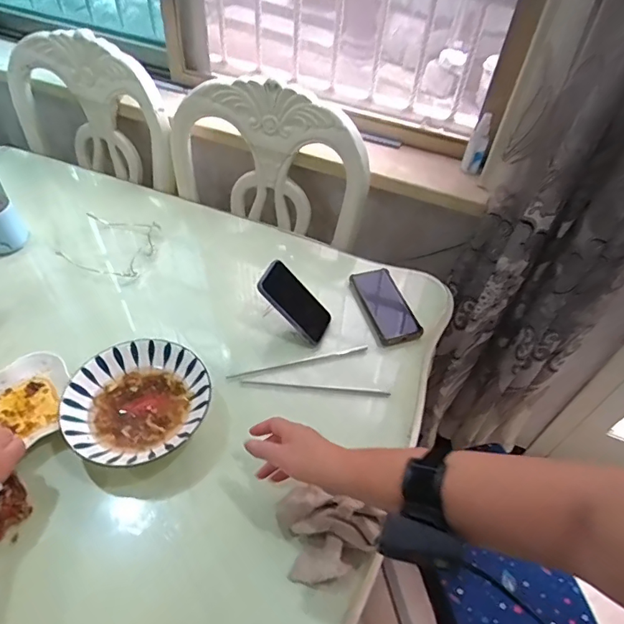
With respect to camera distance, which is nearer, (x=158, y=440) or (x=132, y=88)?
(x=158, y=440)

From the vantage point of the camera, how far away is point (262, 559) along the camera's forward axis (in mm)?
580

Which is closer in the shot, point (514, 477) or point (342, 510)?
point (514, 477)

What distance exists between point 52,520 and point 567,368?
113.5 centimetres

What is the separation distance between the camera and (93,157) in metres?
1.160

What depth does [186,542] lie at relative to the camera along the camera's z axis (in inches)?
23.16

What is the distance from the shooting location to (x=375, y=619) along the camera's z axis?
3.726 feet

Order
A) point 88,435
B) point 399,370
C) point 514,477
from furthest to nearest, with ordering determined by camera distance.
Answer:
point 399,370 → point 88,435 → point 514,477

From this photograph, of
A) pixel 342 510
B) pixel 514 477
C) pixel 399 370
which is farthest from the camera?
pixel 399 370

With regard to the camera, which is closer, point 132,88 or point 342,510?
point 342,510

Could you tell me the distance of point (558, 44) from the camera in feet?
2.066

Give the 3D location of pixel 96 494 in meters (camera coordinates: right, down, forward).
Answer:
(-0.277, 0.235, 0.613)

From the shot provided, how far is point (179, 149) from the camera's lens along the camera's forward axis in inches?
39.20

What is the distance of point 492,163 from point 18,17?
1256 mm

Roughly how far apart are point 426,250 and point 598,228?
1.094ft

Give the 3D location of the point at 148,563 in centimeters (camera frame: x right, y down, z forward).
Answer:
(-19.5, 30.0, 56.9)

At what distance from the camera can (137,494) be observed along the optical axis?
61.9 cm

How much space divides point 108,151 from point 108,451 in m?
0.787

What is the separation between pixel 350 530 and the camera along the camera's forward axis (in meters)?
0.576

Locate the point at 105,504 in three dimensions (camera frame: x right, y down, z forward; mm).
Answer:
(-262, 244, 606)

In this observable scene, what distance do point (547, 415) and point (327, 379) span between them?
805 millimetres

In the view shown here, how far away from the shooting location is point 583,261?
0.810 meters

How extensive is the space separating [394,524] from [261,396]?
0.332m
